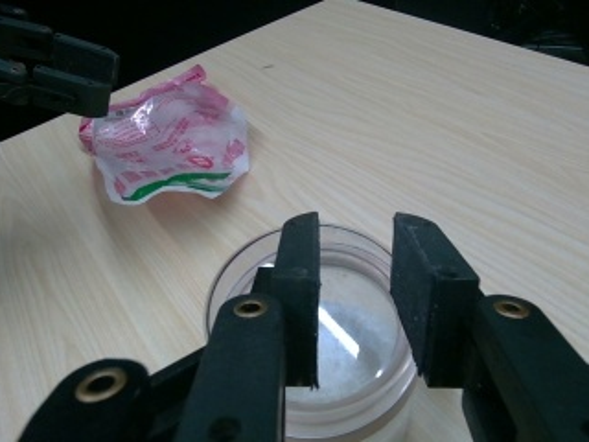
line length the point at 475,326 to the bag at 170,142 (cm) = 32.1
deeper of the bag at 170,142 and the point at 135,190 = bag at 170,142
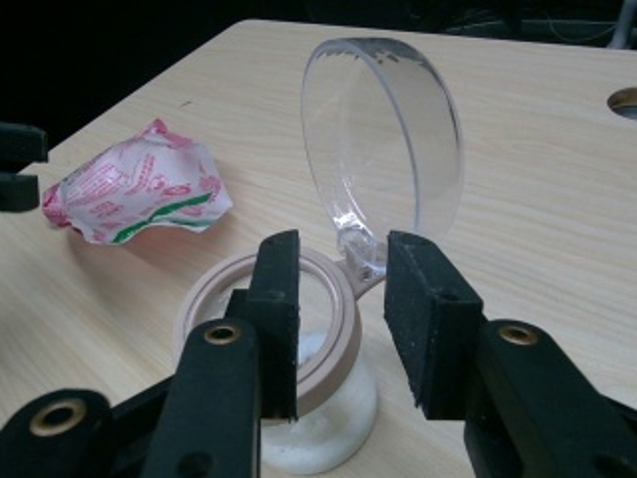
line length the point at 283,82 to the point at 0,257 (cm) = 34.5
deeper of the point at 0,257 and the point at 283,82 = point at 283,82
